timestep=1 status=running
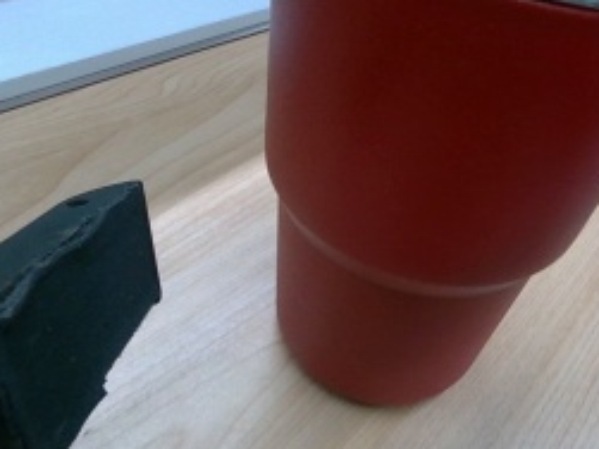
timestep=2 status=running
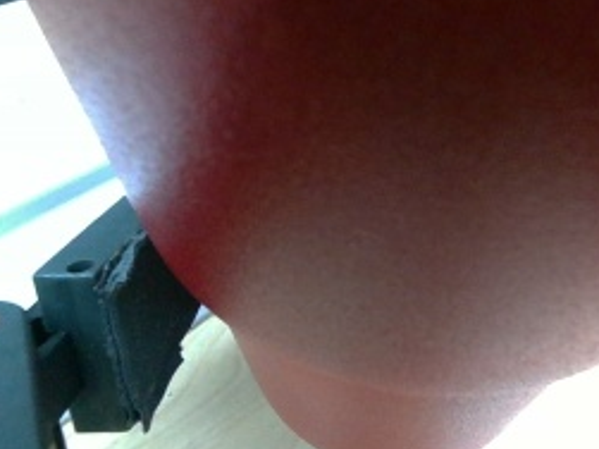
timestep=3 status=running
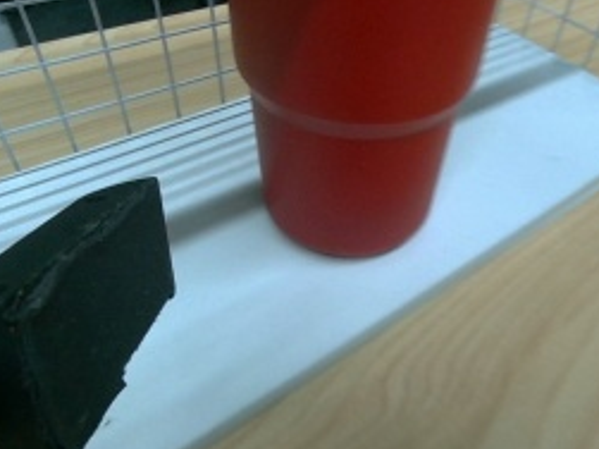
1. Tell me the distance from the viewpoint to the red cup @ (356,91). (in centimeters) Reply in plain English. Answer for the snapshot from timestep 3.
That's 14.4 cm.
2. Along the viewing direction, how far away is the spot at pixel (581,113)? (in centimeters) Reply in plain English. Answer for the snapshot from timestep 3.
28.1 cm or so.
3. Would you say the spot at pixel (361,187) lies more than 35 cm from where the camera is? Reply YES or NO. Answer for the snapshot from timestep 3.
NO.
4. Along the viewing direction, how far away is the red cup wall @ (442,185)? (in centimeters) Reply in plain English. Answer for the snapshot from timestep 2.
3.5 cm from the camera.
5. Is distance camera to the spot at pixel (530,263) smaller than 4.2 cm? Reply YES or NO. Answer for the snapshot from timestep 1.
NO.
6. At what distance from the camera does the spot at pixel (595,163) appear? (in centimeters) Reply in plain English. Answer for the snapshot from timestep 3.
It's roughly 25.0 cm from the lens.
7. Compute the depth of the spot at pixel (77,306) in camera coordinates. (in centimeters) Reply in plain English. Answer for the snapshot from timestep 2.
7.5 cm.
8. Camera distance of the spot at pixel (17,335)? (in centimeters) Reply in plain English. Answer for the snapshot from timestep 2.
Estimated at 7.1 cm.
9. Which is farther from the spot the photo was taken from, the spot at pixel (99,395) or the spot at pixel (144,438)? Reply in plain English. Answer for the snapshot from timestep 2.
The spot at pixel (144,438) is the more distant one.
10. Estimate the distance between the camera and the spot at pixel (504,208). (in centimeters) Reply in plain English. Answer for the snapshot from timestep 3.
22.6 cm from the camera.
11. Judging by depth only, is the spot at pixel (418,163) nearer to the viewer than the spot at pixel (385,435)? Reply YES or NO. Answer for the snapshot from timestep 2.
YES.
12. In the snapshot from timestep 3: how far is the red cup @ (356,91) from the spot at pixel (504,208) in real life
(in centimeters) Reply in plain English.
About 11.7 cm apart.
